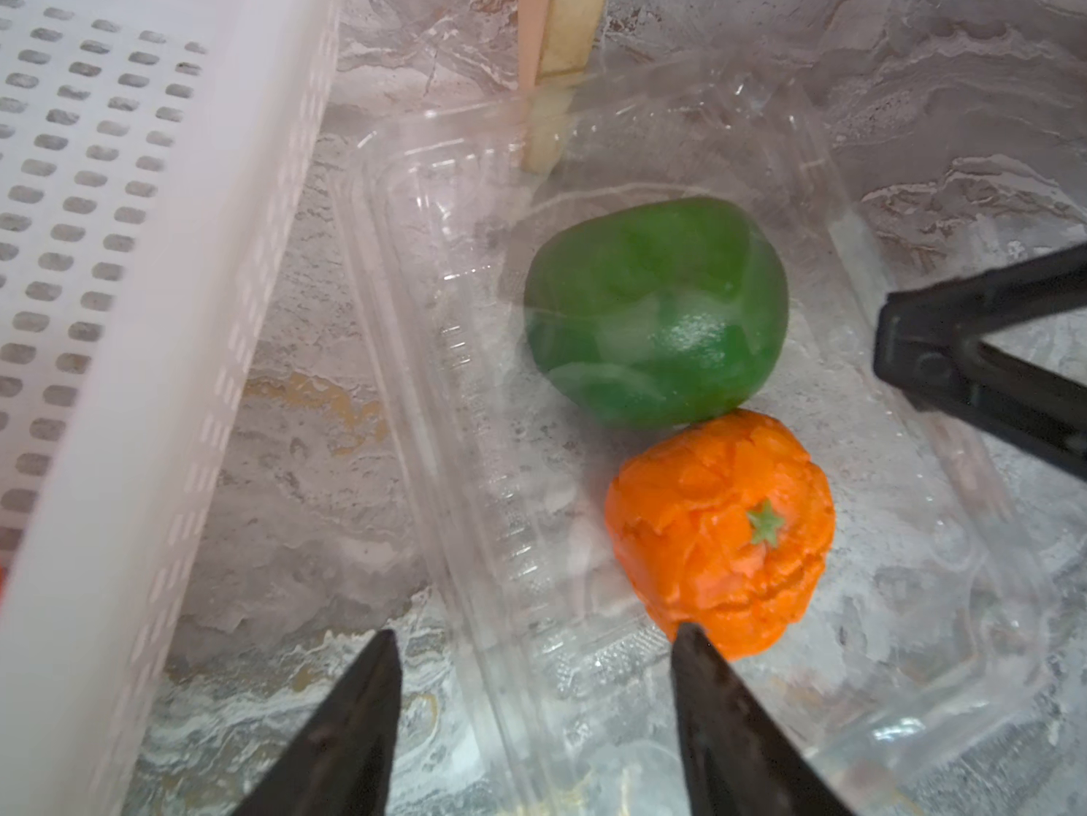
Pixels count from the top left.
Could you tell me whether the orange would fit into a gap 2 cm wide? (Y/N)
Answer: N
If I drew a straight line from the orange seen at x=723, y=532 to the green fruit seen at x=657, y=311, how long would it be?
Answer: About 5.3 cm
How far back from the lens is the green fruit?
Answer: About 11.8 cm
